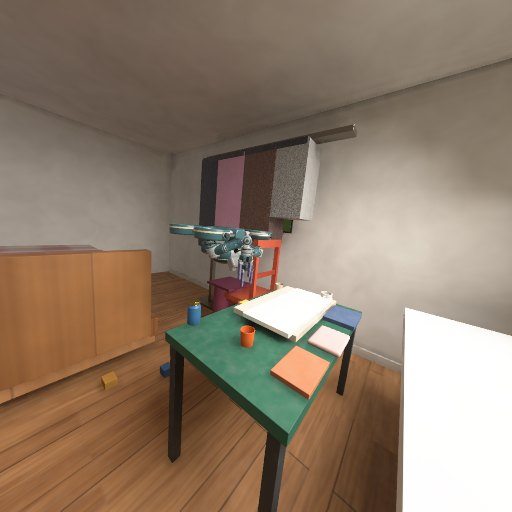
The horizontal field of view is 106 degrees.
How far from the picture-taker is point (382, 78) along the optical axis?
1678 mm

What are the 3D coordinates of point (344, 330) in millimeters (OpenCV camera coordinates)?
(526, 443, 1133)

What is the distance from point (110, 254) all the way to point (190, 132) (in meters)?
2.588

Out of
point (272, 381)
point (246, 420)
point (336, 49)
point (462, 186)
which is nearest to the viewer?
point (272, 381)

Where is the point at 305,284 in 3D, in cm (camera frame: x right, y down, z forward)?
(65.2, 37.5, 250.7)

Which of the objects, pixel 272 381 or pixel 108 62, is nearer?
pixel 272 381

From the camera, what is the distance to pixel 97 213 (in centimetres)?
346.4

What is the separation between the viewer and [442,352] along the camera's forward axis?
3.056 feet

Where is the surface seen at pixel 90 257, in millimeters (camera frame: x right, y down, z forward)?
(-1165, 11, 1341)

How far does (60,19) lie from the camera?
142.5 cm

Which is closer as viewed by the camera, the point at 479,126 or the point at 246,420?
the point at 246,420

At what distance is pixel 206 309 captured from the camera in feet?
9.459

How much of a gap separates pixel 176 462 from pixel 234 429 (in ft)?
1.169

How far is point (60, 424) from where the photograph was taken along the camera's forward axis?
1.179 metres

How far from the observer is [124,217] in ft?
12.470

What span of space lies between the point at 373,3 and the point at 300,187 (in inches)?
45.08

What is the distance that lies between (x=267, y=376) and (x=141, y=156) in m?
4.625

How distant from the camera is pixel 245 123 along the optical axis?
2647 millimetres

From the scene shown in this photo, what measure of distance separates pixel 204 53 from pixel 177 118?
51.39 inches

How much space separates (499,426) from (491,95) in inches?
87.76

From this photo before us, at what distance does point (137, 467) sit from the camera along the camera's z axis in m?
1.013

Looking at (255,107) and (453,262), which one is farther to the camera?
(255,107)

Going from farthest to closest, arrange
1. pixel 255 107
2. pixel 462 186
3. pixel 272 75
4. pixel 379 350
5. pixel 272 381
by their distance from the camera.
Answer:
pixel 255 107 → pixel 379 350 → pixel 272 75 → pixel 462 186 → pixel 272 381
